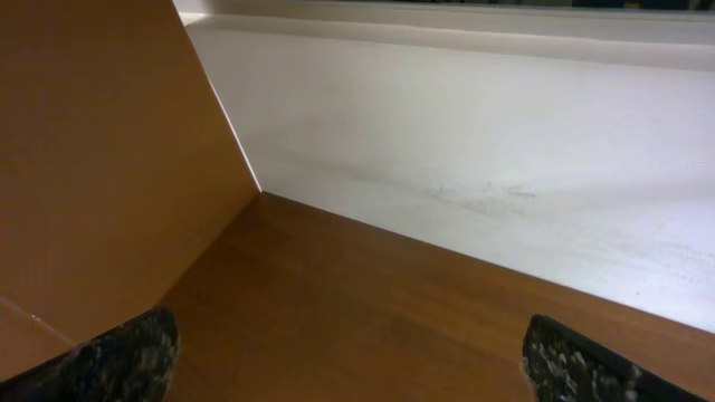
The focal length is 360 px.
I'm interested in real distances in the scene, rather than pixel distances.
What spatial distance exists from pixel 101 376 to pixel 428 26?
0.417 meters

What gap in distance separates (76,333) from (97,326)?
0.096 ft

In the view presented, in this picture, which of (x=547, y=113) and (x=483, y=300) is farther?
(x=483, y=300)

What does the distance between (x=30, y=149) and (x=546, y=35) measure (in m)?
0.601

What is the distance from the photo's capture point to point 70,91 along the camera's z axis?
46.6 centimetres

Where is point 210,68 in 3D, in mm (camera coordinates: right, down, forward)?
(-253, -229, 617)

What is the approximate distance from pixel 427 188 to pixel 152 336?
51.6cm

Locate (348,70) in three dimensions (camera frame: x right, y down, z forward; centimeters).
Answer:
(-1.4, -17.5, 48.3)

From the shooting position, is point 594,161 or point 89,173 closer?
point 594,161

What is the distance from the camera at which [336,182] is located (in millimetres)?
673

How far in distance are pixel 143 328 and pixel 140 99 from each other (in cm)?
57.7

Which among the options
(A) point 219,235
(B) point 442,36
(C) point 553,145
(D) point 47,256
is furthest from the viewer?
(A) point 219,235

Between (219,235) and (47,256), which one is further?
(219,235)

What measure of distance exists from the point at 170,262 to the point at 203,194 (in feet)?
0.451

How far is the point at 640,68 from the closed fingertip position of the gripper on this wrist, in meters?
0.381

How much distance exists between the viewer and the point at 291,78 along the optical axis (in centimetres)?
54.4

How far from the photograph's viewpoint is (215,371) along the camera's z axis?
54.6 cm

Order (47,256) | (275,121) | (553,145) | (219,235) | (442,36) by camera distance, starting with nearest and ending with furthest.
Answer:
(442,36) < (553,145) < (47,256) < (275,121) < (219,235)

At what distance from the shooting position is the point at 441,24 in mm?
389

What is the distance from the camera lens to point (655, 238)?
44.1cm

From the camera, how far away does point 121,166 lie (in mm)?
542

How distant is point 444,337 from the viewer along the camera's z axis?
0.541 metres

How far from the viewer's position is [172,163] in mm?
616

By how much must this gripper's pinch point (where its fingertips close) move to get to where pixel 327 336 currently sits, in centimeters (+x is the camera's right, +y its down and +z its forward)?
(-4.7, 17.6, 47.0)

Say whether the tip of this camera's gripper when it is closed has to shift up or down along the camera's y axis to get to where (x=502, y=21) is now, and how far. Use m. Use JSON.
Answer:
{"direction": "up", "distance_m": 0.218}

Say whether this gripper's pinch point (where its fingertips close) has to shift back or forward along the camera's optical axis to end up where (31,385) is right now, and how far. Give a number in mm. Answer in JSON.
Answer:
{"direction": "back", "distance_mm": 40}

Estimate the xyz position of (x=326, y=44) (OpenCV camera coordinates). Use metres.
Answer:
(-0.041, -0.205, 0.469)
